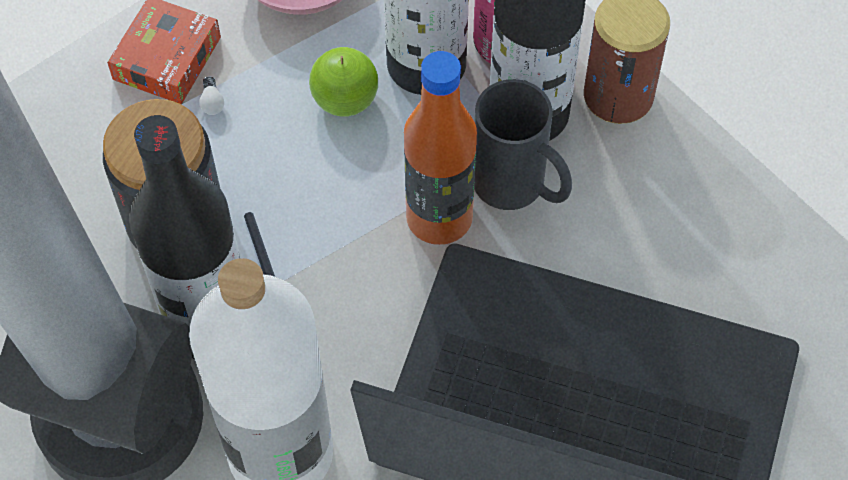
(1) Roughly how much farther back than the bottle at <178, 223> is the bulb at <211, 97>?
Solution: Approximately 0.9ft.
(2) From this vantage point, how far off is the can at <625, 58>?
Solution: Approximately 4.5ft.
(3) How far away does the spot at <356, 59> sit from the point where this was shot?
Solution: Approximately 4.7ft.
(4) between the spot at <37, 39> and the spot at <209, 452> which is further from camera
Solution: The spot at <37, 39>.
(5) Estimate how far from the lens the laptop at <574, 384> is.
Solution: Approximately 4.3ft.
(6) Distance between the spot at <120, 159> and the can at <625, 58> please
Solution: Approximately 1.4ft.
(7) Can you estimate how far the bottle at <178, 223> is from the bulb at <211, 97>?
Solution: Approximately 1.0ft.
